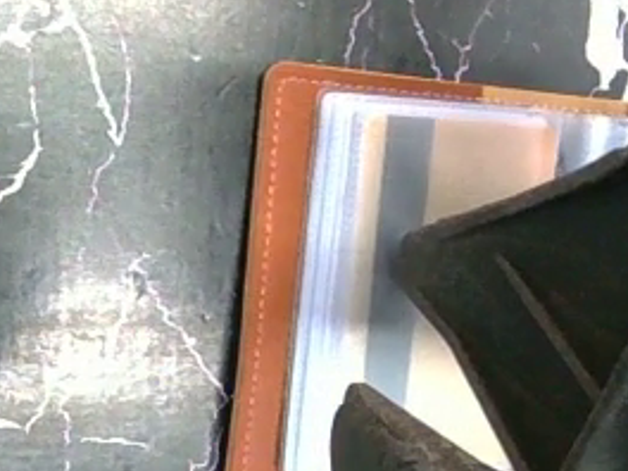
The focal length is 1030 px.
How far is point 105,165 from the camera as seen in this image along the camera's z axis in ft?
0.748

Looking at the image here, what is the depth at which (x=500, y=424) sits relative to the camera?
203 mm

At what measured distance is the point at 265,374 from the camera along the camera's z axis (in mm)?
249

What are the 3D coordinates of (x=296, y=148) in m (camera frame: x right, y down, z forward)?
(-0.005, -0.020, 0.244)

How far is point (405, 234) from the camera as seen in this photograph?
24.4cm

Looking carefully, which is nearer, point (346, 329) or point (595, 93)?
point (346, 329)

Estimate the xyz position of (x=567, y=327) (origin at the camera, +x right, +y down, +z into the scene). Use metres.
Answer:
(0.045, 0.017, 0.198)

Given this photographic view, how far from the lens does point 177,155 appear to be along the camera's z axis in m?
0.236

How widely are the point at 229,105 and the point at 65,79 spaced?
0.129 feet

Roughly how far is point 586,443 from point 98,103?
0.122m

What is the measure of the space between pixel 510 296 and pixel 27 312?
0.337 ft

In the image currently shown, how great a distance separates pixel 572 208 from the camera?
19.8 cm

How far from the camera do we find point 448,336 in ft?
0.739

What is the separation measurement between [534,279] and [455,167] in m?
0.057

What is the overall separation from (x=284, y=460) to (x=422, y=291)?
5.5 cm

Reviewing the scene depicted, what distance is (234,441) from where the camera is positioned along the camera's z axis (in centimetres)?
24.8

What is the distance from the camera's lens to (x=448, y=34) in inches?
10.38

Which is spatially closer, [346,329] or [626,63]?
[346,329]

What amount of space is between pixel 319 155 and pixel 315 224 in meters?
0.016

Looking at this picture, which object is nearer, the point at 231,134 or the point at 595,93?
the point at 231,134

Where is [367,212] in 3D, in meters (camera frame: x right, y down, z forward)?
(0.012, -0.005, 0.250)
